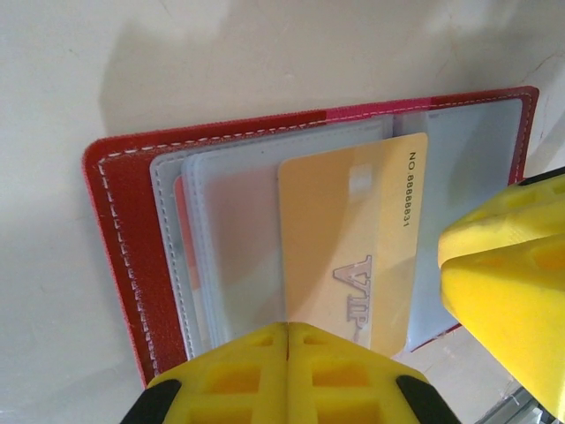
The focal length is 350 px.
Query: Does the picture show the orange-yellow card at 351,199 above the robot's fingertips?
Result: Yes.
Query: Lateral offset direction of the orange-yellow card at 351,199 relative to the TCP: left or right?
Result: That's right.
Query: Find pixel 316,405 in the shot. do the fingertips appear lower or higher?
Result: The fingertips are higher in the shot.
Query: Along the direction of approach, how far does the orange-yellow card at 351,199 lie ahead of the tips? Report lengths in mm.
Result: About 24 mm along the axis.
